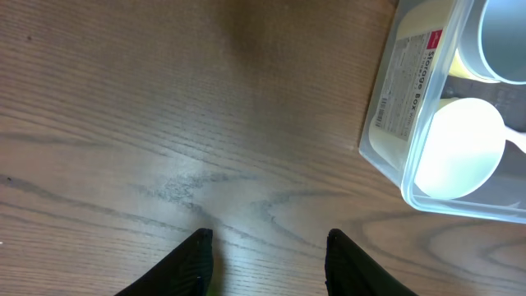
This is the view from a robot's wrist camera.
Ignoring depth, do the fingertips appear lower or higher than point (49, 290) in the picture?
Higher
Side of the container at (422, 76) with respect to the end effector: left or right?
Right
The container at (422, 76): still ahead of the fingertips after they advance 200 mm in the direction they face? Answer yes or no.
No
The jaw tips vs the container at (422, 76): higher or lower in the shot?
Lower
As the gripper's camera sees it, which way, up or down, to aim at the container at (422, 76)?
Up
